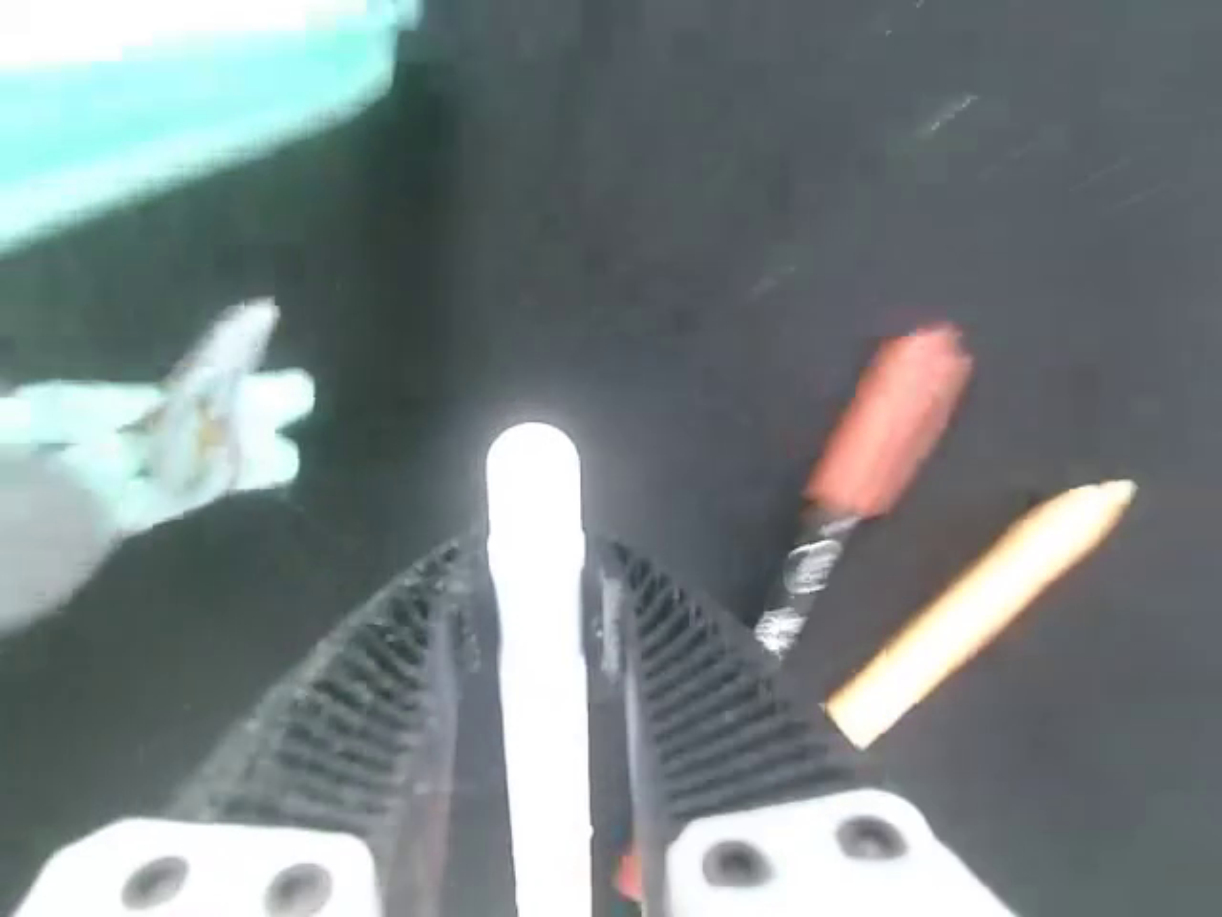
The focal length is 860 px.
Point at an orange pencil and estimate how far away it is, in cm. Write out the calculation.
Position in the image: (984, 608)
Edges: (960, 576), (1006, 627)
Apparent span = sqrt((1006 - 960)^2 + (627 - 576)^2) = 69 px
Physical span ≈ 1.8 cm
Distance from the camera = focal length * physical span / apparent span = 860 * 1.8 / 69 = 22.4 cm
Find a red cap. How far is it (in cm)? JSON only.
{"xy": [869, 461], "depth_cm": 19.4}
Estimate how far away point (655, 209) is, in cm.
19.2
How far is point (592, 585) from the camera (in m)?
0.129
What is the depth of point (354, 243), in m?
0.185
